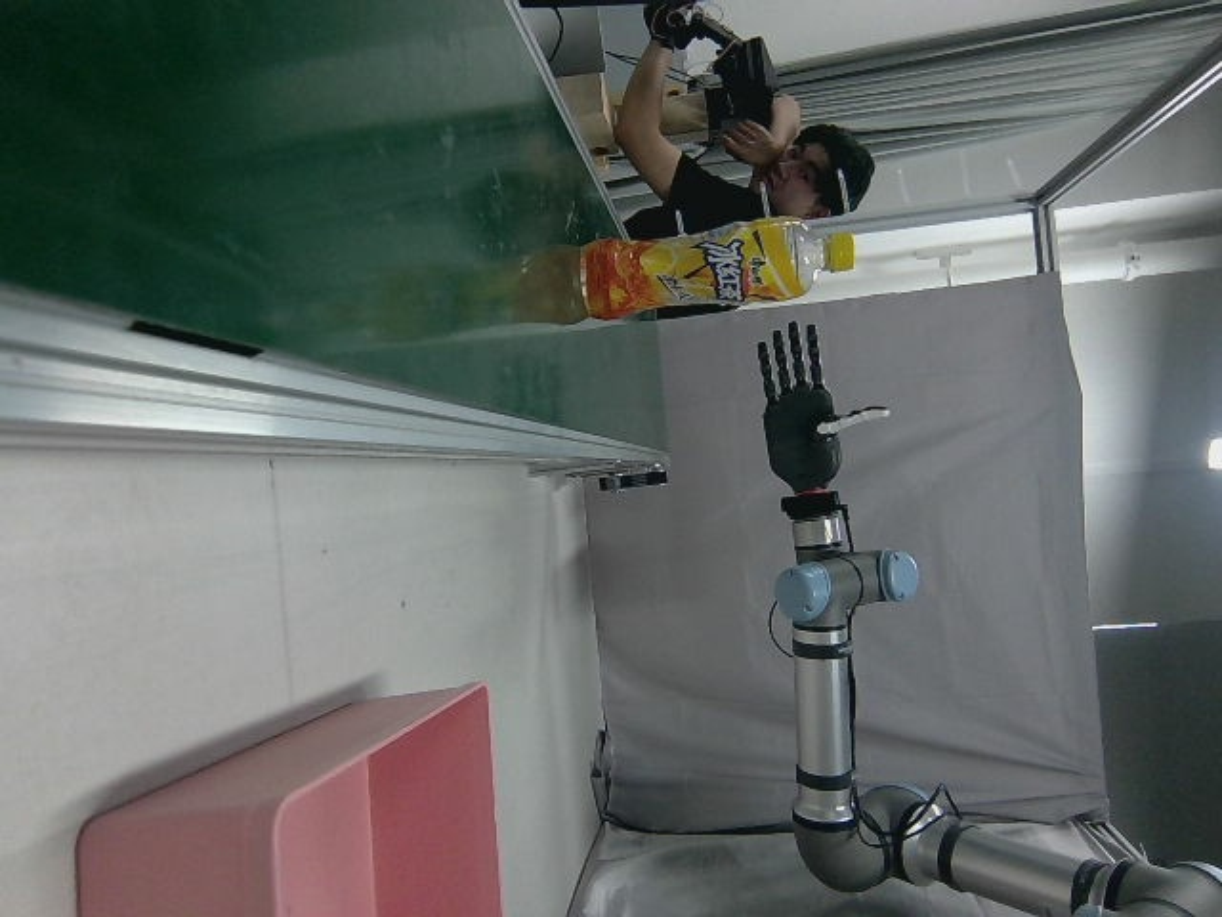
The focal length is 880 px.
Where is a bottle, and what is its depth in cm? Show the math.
Pixel: (770, 258)
Edges: (683, 238), (690, 305)
Size in the image = sqrt((690 - 683)**2 + (305 - 238)**2) = 67 px
Real size ~ 5.6 cm
Depth = focal length * real size / size in the image = 880 * 5.6 / 67 = 73.6 cm
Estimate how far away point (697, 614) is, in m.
1.717
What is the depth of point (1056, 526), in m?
1.632
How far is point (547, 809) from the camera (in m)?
1.237
